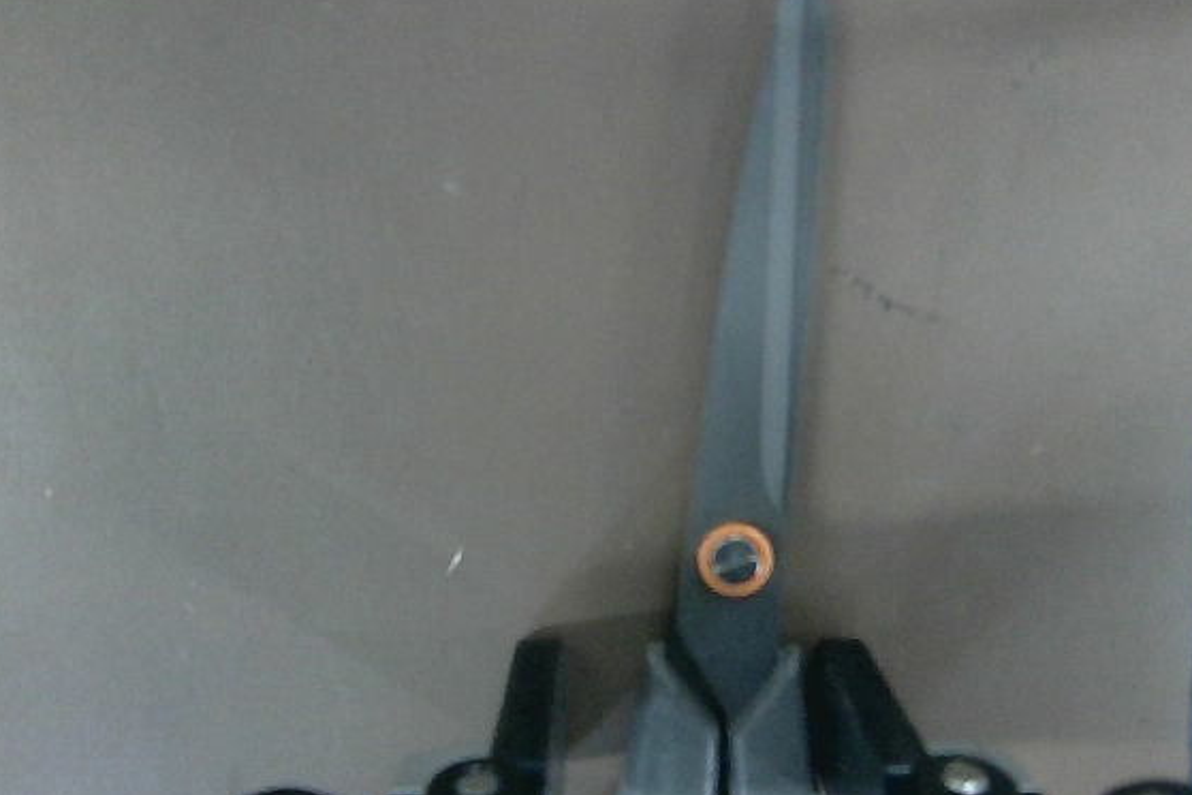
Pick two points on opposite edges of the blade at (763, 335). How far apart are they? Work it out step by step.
Physical size ≈ 1.2 cm
Edge pixels: (715, 331), (802, 339)
Size in the image = √((802 - 715)² + (339 - 331)²) = 87 px
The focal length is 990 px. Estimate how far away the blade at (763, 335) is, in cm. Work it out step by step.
Depth = focal length × physical size / size in the image = 990 × 1.2 / 87 = 13.7 cm
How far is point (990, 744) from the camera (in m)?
0.148
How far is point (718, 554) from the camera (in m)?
0.143
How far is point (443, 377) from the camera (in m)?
0.141
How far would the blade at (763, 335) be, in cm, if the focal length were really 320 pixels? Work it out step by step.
Depth = focal length × physical size / size in the image = 320 × 1.2 / 87 = 4.4 cm
